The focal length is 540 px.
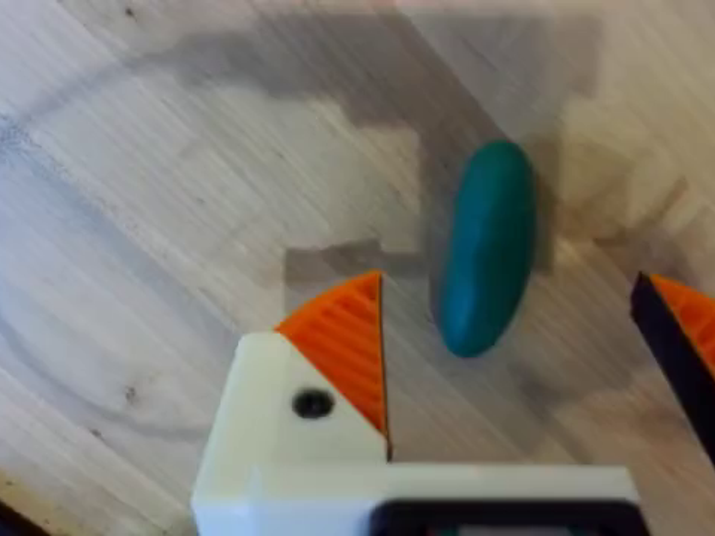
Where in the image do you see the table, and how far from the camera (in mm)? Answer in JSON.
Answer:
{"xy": [136, 224], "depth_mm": 230}

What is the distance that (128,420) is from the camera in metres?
0.255

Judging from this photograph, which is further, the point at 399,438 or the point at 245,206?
the point at 399,438

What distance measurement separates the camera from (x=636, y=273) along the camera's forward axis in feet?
0.776

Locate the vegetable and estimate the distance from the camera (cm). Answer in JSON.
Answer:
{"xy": [490, 246], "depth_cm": 20.2}

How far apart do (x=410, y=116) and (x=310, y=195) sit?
52 mm

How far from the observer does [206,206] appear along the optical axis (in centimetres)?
22.8

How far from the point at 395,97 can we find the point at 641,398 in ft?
0.596

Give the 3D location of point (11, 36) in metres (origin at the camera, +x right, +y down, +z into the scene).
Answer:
(-0.129, -0.087, 0.210)

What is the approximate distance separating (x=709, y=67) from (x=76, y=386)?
11.95 inches

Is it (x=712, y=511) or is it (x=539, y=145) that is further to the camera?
(x=712, y=511)

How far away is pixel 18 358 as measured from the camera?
247mm

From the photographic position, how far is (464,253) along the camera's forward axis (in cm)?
20.6

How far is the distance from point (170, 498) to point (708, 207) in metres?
0.283

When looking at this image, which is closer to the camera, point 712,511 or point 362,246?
point 362,246

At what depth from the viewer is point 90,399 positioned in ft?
0.828

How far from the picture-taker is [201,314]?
241mm

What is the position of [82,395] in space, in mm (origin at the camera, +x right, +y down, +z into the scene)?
(-124, 58, 252)

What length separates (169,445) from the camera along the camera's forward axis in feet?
0.851
